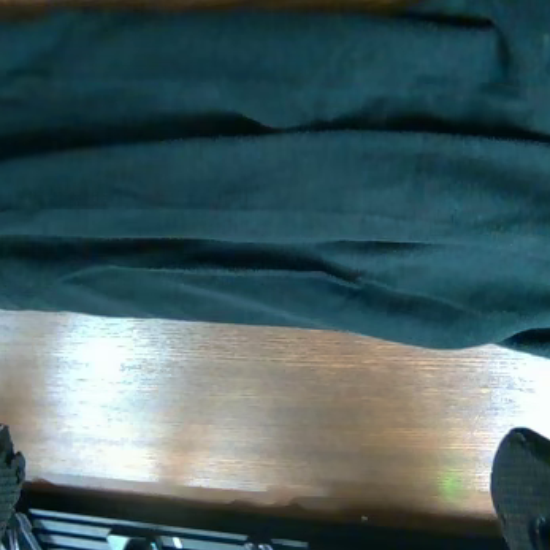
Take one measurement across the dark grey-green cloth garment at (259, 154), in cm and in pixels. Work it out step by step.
Physical size ≈ 16.7 cm
Opposite edges: (259, 11), (259, 324)
Size in pixels = 324 - 11 = 313 px
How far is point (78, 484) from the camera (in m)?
0.447
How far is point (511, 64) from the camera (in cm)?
21.2
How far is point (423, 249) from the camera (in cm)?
25.3
